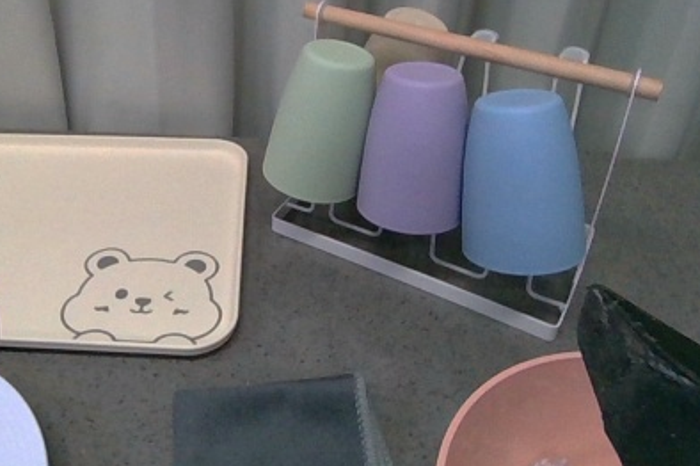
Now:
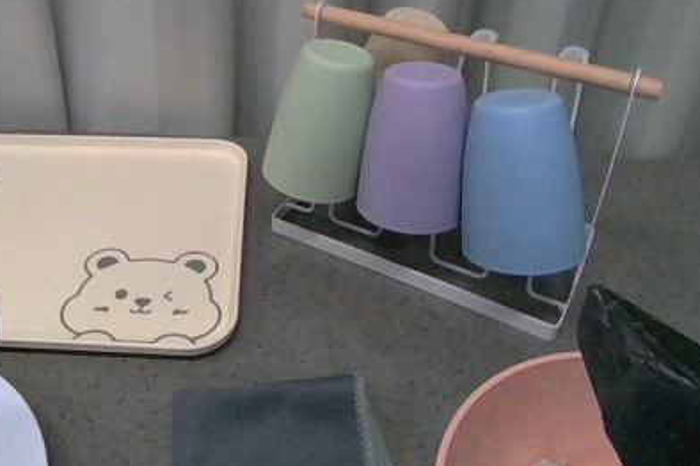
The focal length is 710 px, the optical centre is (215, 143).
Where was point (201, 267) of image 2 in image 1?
[202, 267]
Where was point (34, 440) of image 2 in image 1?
[34, 439]
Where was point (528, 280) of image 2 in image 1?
[528, 280]
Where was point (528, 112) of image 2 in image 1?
[529, 113]
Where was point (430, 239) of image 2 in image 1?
[431, 239]
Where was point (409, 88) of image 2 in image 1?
[410, 88]
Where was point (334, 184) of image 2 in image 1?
[334, 184]
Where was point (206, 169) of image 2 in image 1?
[207, 169]
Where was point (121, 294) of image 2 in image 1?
[122, 293]
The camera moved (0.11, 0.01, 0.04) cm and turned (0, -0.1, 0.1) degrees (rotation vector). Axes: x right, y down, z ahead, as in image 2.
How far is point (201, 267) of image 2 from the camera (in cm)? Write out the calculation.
Match in image 1: (202, 267)
Lens distortion: small
Without the rotation = (202, 267) rotated by (0, 0.1, -0.1) degrees = (203, 267)
Parallax in x = 203 − 201 = 2 px, too small to triangulate
Depth by eye ≈ 56.1 cm
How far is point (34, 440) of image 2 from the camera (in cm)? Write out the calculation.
Match in image 1: (34, 439)
Lens distortion: small
Without the rotation = (34, 439) rotated by (0, 0.1, -0.1) degrees = (36, 439)
Parallax in x = 36 − 34 = 2 px, too small to triangulate
Depth by eye ≈ 39.3 cm
